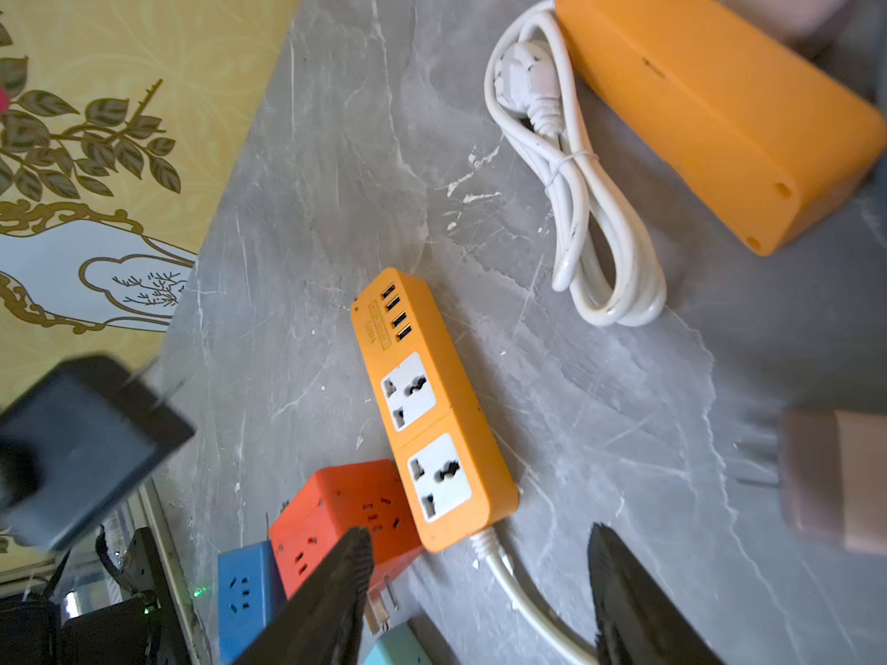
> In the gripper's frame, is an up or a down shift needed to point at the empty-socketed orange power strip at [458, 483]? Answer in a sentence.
For pointing at the empty-socketed orange power strip at [458, 483], the required vertical shift in the gripper frame is down.
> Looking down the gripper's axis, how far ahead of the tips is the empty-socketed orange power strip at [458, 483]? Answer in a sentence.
Along where the gripper points, the separation between its tips and the empty-socketed orange power strip at [458, 483] is 3.0 in.
